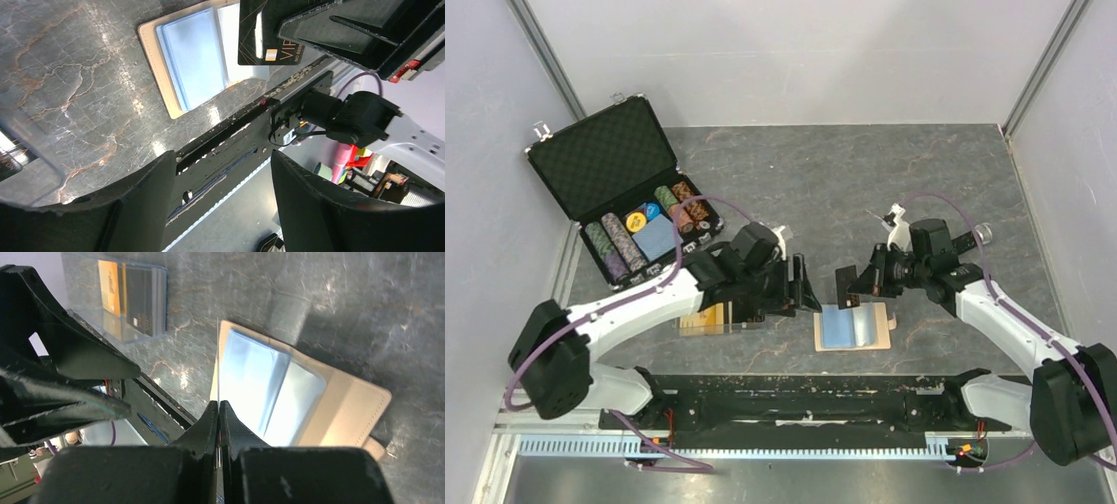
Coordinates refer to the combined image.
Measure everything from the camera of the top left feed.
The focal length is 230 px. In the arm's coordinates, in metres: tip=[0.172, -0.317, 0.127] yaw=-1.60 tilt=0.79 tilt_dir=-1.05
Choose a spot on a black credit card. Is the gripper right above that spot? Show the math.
Black credit card: pixel (259, 37)
Where the gripper would land: (144, 101)
Error right in the picture ≈ 0.062 m
Error up in the picture ≈ 0.065 m
Picture right, in the arm's axes = (cos(yaw), sin(yaw)) = (cos(-1.60), sin(-1.60)) = (-0.029, -1.000)
Picture up, in the arm's axes = (-sin(yaw), cos(yaw)) = (1.000, -0.029)
Move = error right · picture right + error up · picture up = 0.062 · (-0.029, -1.000) + 0.065 · (1.000, -0.029) = (0.063, -0.064) m
New position = tip + move = (0.172, -0.317) + (0.063, -0.064) = (0.235, -0.381) m
Distance to move = √(0.063² + (-0.064)²) = 0.090 m
Lined up (within 0.02 m)? 0.090 ≥ 0.02, so no
